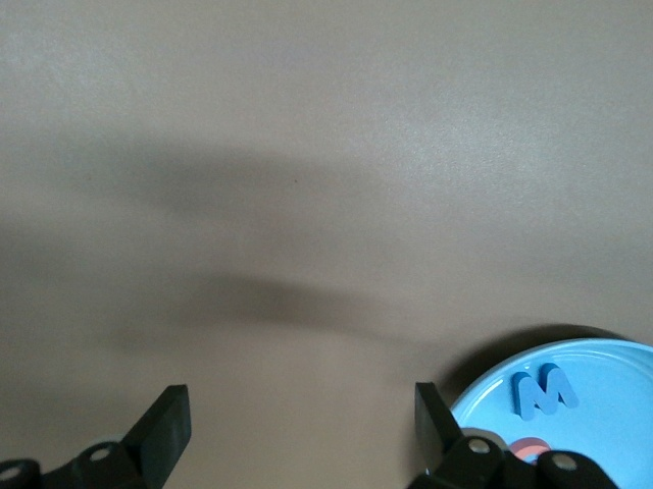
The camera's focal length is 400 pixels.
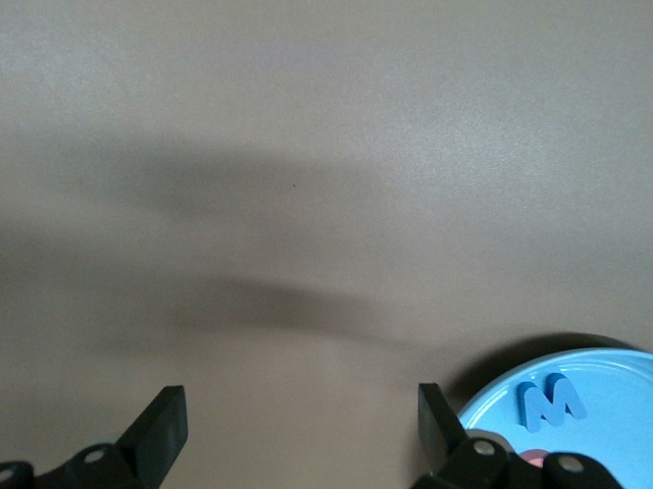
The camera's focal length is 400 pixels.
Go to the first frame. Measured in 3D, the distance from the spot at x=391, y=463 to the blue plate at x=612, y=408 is 6.0 inches.
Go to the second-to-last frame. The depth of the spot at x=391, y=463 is 11.0 inches.
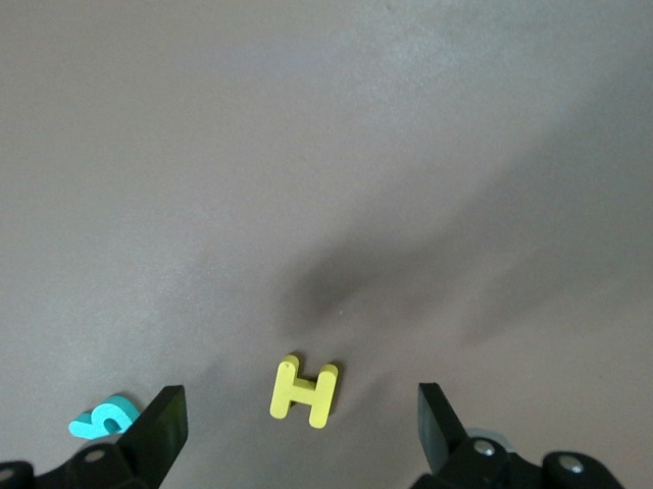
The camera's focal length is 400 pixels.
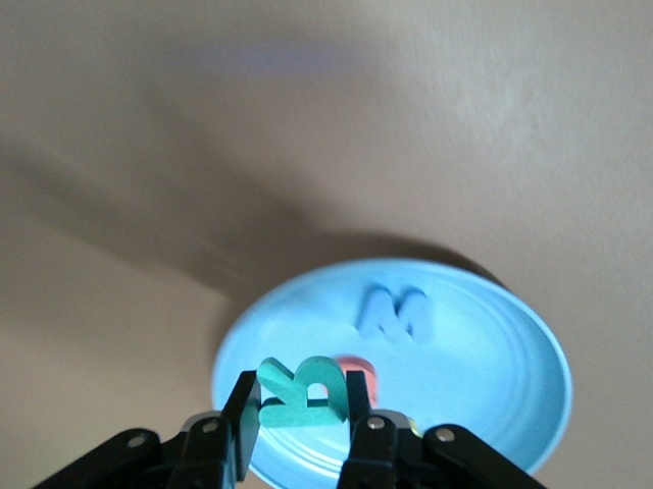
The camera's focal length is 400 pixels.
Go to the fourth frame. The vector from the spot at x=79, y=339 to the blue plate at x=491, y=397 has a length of 10.1 inches.
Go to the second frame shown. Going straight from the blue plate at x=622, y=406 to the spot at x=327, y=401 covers 7.5 inches.
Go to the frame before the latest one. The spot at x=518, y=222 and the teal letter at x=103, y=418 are 9.1 inches apart.
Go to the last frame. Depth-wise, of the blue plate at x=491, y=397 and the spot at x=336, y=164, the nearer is the spot at x=336, y=164.
